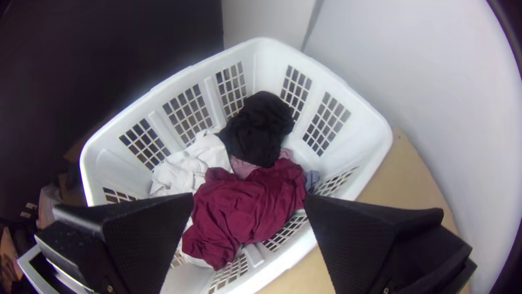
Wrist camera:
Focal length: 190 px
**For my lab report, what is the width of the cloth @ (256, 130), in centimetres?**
20.5cm

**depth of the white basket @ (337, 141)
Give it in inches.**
16.8in

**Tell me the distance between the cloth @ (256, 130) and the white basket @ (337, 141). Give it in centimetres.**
21.8cm

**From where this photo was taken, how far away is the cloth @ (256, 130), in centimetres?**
50.7cm

